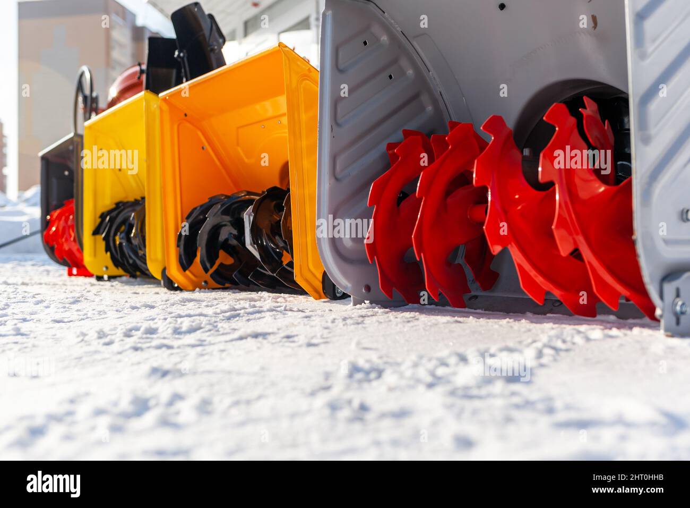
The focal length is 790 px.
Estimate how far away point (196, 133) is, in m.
1.973
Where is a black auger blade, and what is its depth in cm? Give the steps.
Position in the image: (273, 235)
Edges: (264, 192), (283, 283)
Size in the image = √((283 − 264)² + (283 − 192)²) = 93 px
Actual size ≈ 20.5 cm
Depth = focal length × actual size ÷ size in the image = 790 × 20.5 ÷ 93 = 174.1 cm
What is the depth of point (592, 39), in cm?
139.0
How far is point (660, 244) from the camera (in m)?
1.137
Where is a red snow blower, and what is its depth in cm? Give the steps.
Position in the image: (70, 171)
Edges: (50, 256), (132, 66)
Size in the image = √((132 − 50)² + (256 − 66)²) = 207 px
Actual size ≈ 73.4 cm
Depth = focal length × actual size ÷ size in the image = 790 × 73.4 ÷ 207 = 280.1 cm
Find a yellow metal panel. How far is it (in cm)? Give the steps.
Position in the image: (303, 169)
Edges: (292, 51), (309, 294)
Size in the image = √((309 − 292)² + (294 − 51)²) = 244 px
Actual size ≈ 49.0 cm
Depth = focal length × actual size ÷ size in the image = 790 × 49.0 ÷ 244 = 158.6 cm
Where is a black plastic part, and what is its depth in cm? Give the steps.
Position in the image: (60, 184)
Edges: (53, 259), (66, 137)
Size in the image = √((66 − 53)² + (259 − 137)²) = 123 px
Actual size ≈ 43.8 cm
Depth = focal length × actual size ÷ size in the image = 790 × 43.8 ÷ 123 = 281.3 cm
